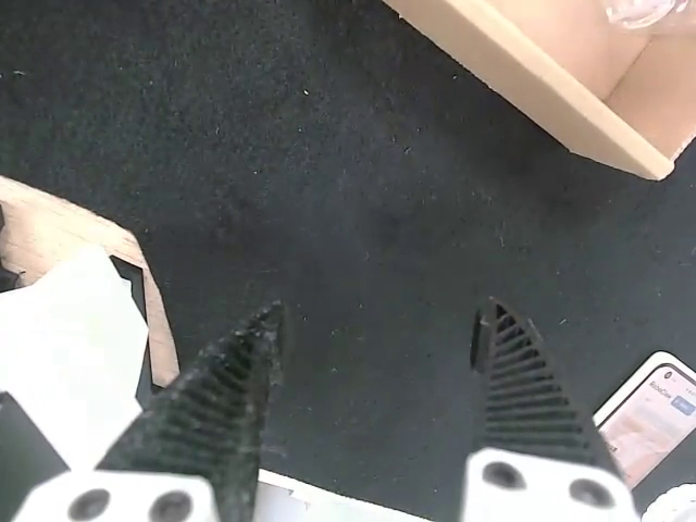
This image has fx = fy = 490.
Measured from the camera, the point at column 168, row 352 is 9 inches away.
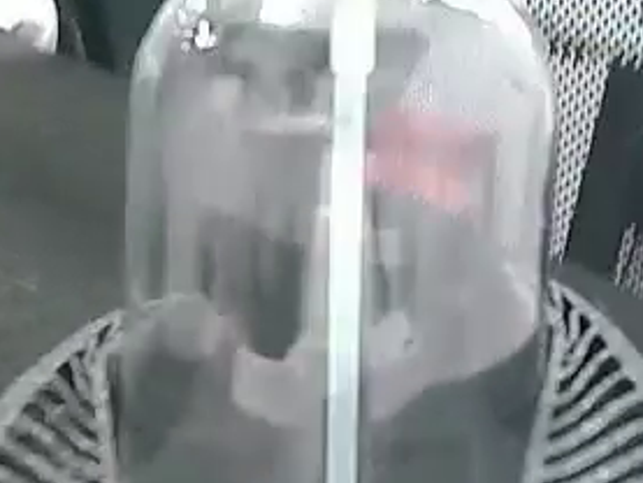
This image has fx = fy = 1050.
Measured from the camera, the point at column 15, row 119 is 16 inches away.
